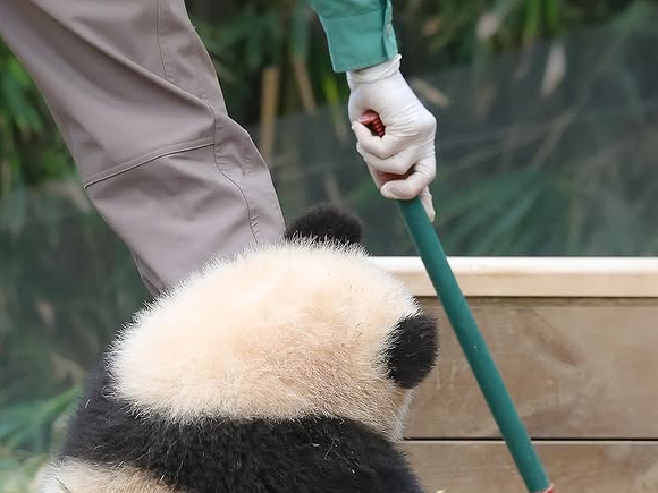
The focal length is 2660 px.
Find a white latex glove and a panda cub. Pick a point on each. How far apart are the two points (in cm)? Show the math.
White latex glove: pixel (399, 135), depth ≈ 284.1 cm
Panda cub: pixel (264, 473), depth ≈ 259.7 cm
Difference across the image ≈ 37.6 cm
Depth difference = 284.1 - 259.7 = 24.4 cm
Straight-line distance = √(difference across the image² + depth difference²) = √(37.6² + 24.4²) = 44.8 cm
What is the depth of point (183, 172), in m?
2.72
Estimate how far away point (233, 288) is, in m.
2.64
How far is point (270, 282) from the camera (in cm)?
263.5
